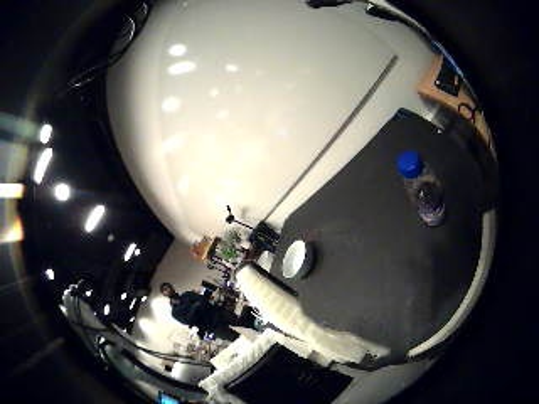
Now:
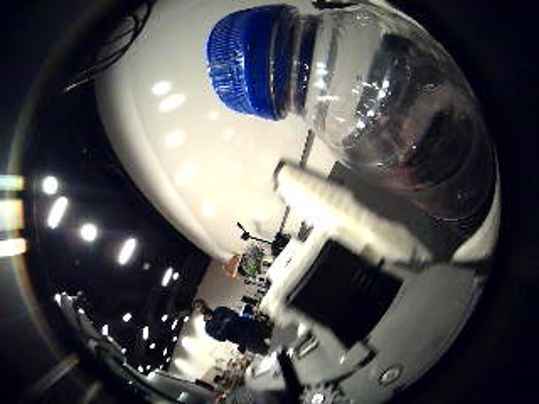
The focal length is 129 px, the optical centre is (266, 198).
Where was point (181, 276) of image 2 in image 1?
[142, 254]
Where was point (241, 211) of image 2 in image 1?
[233, 194]
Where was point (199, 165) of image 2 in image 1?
[208, 141]
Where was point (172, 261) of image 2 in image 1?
[135, 236]
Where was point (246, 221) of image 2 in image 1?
[233, 204]
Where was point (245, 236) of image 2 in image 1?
[229, 219]
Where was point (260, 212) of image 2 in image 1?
[252, 199]
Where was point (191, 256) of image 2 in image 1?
[155, 233]
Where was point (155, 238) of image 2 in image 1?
[123, 208]
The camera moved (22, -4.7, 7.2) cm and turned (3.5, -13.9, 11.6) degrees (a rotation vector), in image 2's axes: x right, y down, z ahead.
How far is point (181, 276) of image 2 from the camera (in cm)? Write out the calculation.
Same point in image 1: (142, 254)
Lens distortion: too large to triangulate
Depth by eye ≈ 406.8 cm
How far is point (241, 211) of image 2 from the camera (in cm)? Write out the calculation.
Same point in image 1: (233, 194)
Lens distortion: small
Without the rotation = (233, 194) rotated by (-3.5, 13.9, -11.6) degrees = (265, 205)
Shift in x = 265 − 241 = 24 px
Pixels from centre = 265 − 266 = -1 px
Depth = (focal length × move right − pixels from centre × move ahead) / shift = (129 × 22 − (-1) × 7.2) / 24 = (2838 − (-7.2)) / 24 = 2845.2 / 24 = 118.5 cm
